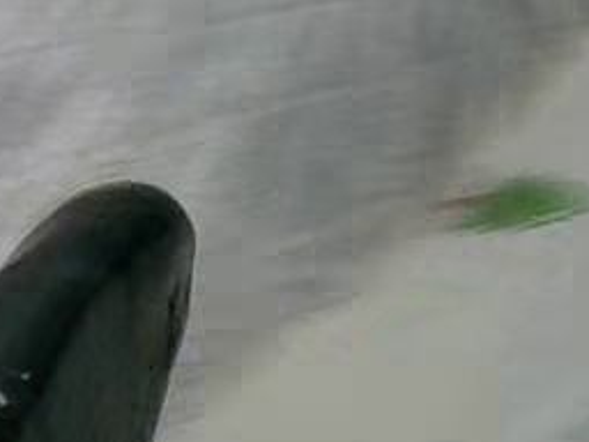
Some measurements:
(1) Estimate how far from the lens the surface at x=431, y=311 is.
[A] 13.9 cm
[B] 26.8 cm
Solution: [B] 26.8 cm
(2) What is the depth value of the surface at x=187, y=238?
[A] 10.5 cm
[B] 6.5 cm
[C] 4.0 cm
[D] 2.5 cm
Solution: [A] 10.5 cm
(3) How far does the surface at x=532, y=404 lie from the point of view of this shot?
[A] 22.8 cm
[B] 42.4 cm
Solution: [A] 22.8 cm
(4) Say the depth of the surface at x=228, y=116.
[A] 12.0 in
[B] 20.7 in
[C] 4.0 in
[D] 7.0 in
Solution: [B] 20.7 in
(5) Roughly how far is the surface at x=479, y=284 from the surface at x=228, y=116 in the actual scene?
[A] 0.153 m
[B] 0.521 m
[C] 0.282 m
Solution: [C] 0.282 m
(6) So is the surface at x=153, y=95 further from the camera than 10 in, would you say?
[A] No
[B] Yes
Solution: [B] Yes
